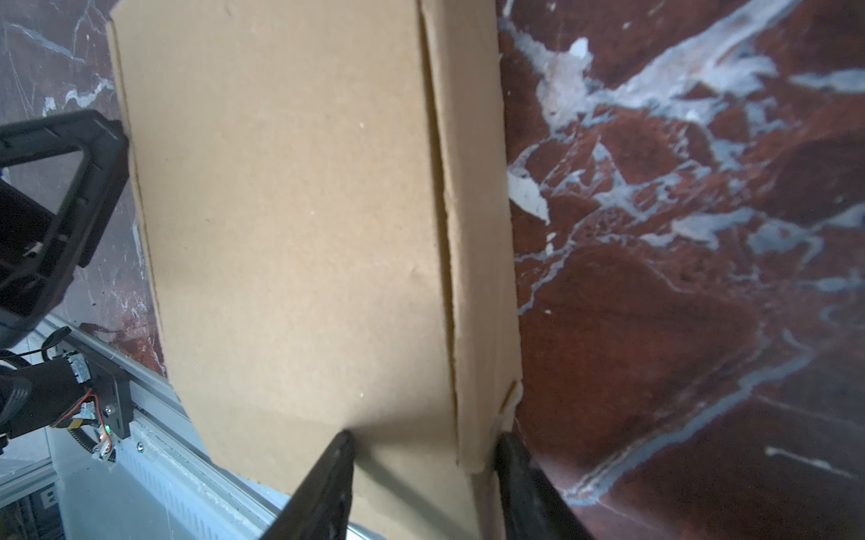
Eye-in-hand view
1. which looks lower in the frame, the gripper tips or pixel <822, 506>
pixel <822, 506>
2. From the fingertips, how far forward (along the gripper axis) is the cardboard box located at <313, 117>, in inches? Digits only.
1.1
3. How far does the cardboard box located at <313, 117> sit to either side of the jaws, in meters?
left 0.030
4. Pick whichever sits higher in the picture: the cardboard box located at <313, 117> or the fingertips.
the cardboard box located at <313, 117>
